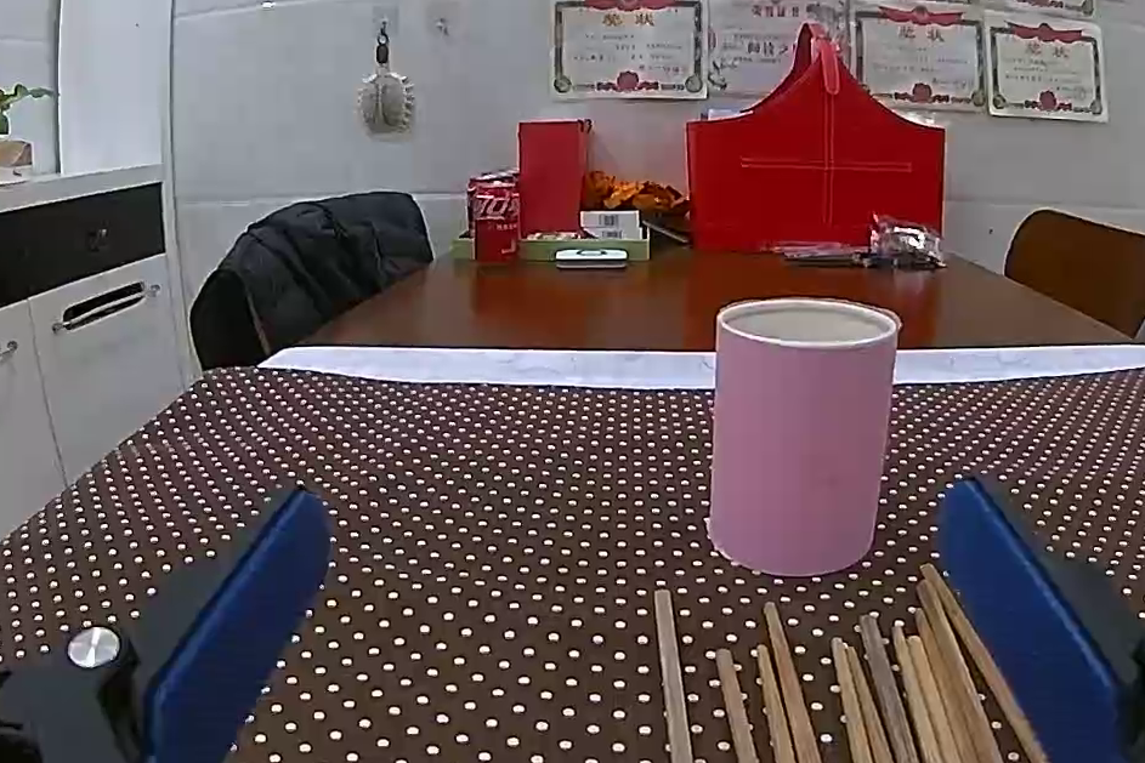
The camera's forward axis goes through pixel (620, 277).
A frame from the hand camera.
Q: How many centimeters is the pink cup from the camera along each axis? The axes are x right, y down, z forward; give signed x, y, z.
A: (6.8, 4.3, 28.7)
